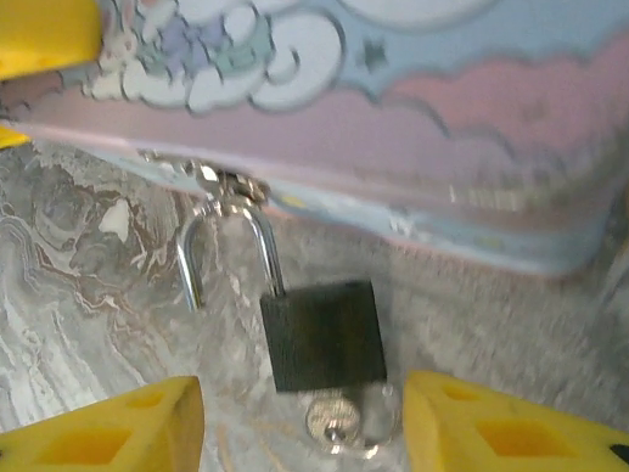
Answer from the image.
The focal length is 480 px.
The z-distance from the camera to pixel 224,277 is 17.5 cm.
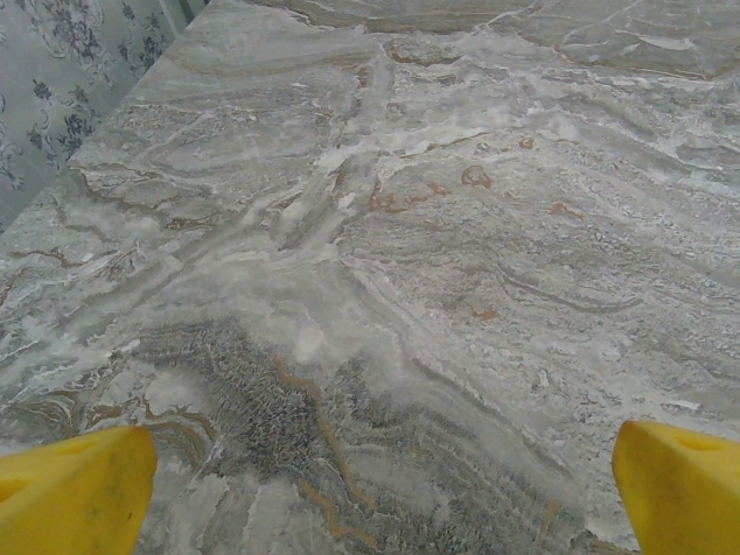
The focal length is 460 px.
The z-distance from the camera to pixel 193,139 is 26.4 cm.
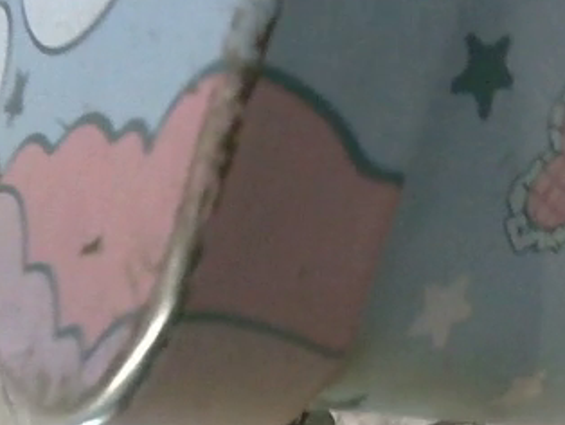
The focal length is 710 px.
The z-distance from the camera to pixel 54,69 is 6.9 cm.
